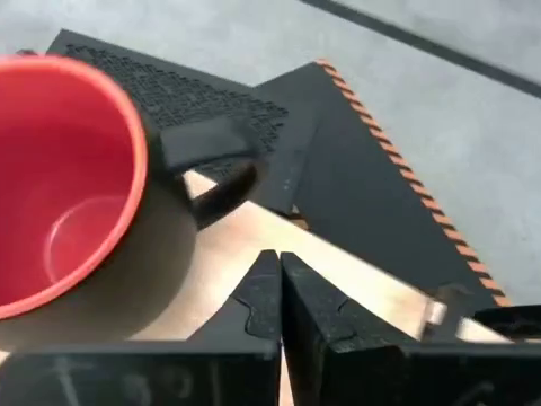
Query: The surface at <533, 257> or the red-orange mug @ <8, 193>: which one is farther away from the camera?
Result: surface at <533, 257>
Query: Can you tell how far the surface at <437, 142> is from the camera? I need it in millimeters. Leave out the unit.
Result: 1341
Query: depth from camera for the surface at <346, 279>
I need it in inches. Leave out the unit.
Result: 8.1
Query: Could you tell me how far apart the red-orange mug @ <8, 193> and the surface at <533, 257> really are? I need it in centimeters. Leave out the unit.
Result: 144.2
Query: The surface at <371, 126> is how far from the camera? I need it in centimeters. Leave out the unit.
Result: 129.0
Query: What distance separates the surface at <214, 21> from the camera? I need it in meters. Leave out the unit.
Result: 1.436
